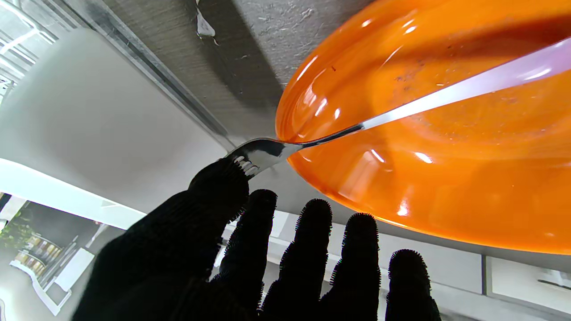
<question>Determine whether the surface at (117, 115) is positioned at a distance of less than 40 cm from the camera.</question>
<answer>yes</answer>
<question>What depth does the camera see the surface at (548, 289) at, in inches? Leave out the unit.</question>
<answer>11.8</answer>
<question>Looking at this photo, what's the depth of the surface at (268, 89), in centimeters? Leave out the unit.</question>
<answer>17.2</answer>
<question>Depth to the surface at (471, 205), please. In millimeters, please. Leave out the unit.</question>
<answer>152</answer>
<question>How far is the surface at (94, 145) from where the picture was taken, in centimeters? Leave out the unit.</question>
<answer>13.2</answer>
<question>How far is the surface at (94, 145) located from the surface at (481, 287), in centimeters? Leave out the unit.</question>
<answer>45.2</answer>
